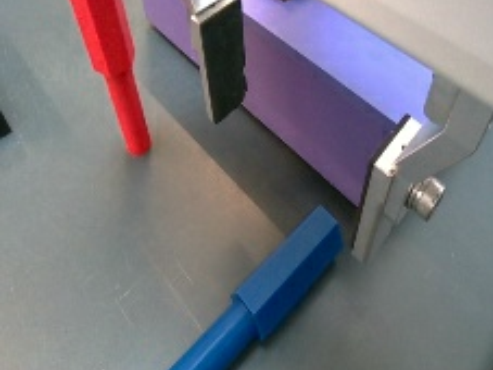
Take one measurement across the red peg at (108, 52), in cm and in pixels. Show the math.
Real span ≈ 2.2 cm
Opposite edges: (90, 58), (133, 44)
Span in the image = sqrt((133 - 90)^2 + (58 - 44)^2) = 45 px
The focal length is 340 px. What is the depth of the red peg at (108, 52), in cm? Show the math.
Depth = focal length * real span / span in the image = 340 * 2.2 / 45 = 16.6 cm
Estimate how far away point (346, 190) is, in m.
0.189
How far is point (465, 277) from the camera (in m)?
0.176
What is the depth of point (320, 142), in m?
0.188
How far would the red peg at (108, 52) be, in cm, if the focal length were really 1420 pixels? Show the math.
Depth = focal length * real span / span in the image = 1420 * 2.2 / 45 = 69.4 cm
